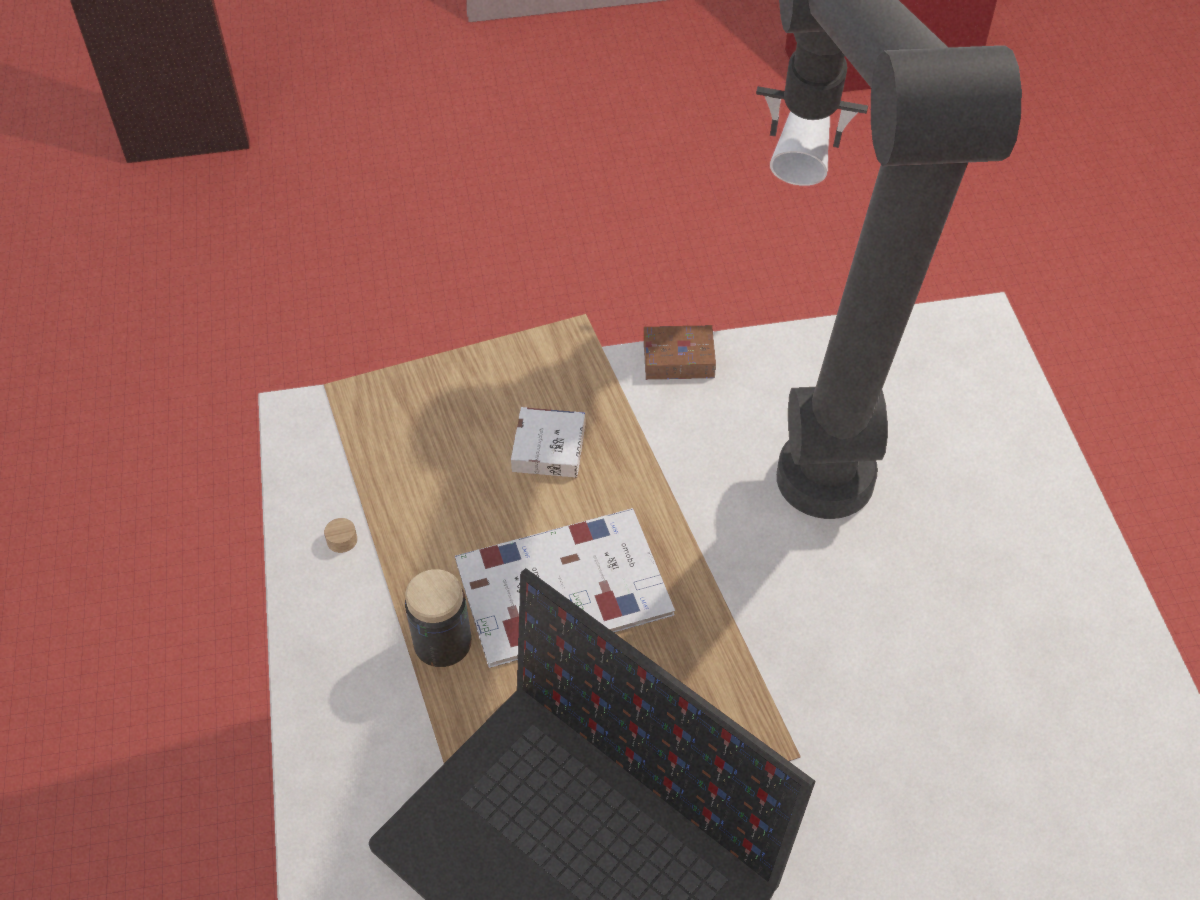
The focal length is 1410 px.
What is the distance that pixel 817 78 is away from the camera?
1.60 m

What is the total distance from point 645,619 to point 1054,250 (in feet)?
5.97

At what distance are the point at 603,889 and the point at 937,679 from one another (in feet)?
1.45

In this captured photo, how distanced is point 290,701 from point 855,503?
27.13 inches

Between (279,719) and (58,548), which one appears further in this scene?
(58,548)

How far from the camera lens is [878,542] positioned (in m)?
1.68

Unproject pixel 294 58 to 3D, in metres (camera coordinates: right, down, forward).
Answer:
(-0.747, -0.957, 3.460)

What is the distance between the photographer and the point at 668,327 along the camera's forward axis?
185.0cm

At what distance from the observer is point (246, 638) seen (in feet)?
8.10

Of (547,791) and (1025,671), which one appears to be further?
(1025,671)

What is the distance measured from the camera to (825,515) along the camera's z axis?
1.69 meters

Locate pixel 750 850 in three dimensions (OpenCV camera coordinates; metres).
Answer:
(0.148, 0.394, 1.391)

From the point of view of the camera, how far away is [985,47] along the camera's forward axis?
3.718 feet

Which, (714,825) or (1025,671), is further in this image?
(1025,671)

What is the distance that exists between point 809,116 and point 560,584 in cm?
61.7

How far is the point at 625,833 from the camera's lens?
144.3 cm

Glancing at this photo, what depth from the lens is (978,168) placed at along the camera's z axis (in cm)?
320.4
